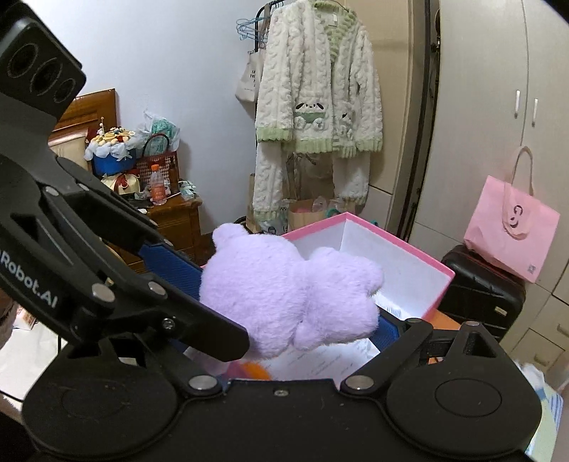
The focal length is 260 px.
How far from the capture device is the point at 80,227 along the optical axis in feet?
0.24

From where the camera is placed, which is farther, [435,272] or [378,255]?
[378,255]

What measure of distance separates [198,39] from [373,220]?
4.398 ft

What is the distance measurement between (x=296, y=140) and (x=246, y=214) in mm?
889

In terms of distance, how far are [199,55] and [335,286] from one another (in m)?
1.46

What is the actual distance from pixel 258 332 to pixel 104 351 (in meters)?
0.07

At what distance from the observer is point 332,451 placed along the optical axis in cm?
3.7

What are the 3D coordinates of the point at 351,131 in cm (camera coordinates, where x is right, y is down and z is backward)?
(30.0, -49.0, -102.0)

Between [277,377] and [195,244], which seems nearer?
[277,377]

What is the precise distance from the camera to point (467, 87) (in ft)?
2.11

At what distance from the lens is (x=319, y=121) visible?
0.90m

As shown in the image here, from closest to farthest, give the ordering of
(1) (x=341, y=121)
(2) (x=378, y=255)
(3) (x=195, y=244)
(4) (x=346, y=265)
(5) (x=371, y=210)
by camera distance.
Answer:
(4) (x=346, y=265) < (2) (x=378, y=255) < (1) (x=341, y=121) < (3) (x=195, y=244) < (5) (x=371, y=210)

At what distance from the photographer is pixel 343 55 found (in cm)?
82.8

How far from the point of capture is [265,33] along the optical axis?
3.464ft

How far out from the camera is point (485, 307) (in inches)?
26.22

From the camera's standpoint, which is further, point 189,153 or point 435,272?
point 189,153

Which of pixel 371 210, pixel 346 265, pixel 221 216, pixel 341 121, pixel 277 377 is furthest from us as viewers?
pixel 221 216

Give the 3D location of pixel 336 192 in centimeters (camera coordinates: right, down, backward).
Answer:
(28.0, -27.4, -128.1)

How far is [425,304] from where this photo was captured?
1.147 feet

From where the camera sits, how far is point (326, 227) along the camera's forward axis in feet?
1.35

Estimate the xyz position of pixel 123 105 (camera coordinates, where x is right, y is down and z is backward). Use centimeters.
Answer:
(-77.1, -69.9, -100.3)

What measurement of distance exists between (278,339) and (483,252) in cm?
90.1

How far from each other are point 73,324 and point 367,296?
0.12 m
